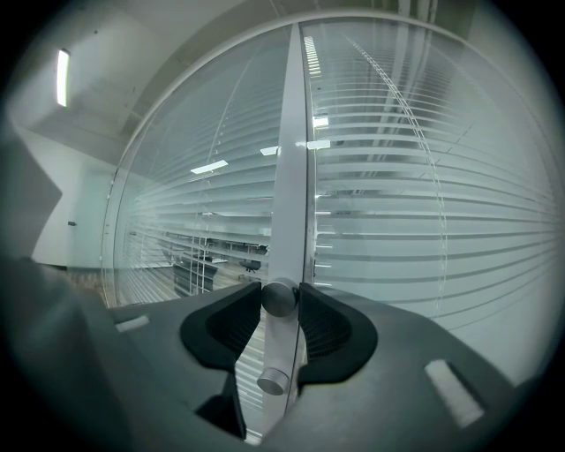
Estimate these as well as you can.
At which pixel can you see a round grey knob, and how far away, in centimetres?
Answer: (280, 296), 10.6 centimeters
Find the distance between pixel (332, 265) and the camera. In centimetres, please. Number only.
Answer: 13.5
